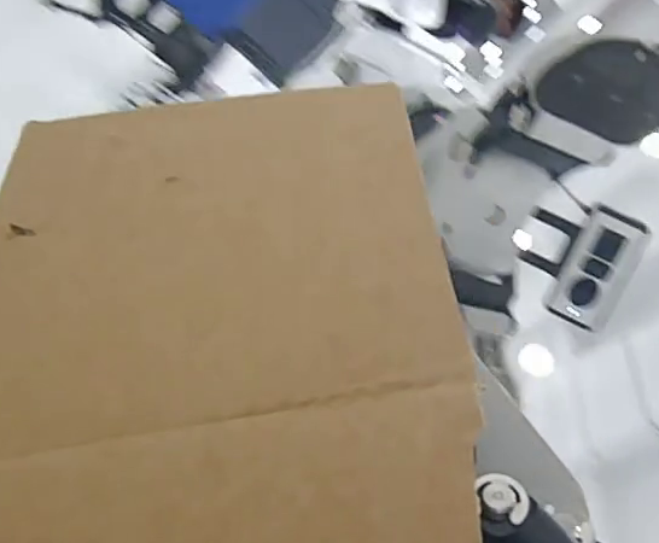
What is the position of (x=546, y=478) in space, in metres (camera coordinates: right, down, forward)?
(0.036, 0.035, 0.091)

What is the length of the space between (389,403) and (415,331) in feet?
0.04

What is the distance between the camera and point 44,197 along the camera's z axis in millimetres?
109

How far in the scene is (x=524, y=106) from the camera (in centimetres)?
20.7

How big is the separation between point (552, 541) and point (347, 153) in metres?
0.08

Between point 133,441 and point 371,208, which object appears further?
point 371,208

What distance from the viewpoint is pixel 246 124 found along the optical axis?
11.9 centimetres

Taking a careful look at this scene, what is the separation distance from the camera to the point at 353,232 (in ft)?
0.32

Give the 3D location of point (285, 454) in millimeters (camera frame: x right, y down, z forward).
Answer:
(-6, 23, 72)

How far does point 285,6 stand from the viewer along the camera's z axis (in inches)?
210.31

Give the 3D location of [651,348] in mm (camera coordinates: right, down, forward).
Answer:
(3934, 902, 6523)

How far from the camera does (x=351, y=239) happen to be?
97 millimetres

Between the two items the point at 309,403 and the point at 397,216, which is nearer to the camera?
the point at 309,403

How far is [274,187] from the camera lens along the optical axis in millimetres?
107

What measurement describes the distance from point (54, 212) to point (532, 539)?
0.307 feet

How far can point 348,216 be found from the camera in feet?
0.33

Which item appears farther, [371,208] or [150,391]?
[371,208]

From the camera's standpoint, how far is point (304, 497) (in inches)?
2.70

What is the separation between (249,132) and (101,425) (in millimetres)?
62

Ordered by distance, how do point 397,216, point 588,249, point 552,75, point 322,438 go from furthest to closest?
point 588,249 → point 552,75 → point 397,216 → point 322,438

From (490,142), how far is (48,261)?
0.17 meters

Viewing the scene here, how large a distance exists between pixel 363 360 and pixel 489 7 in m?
2.63

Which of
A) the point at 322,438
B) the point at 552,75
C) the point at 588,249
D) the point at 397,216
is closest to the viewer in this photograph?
the point at 322,438
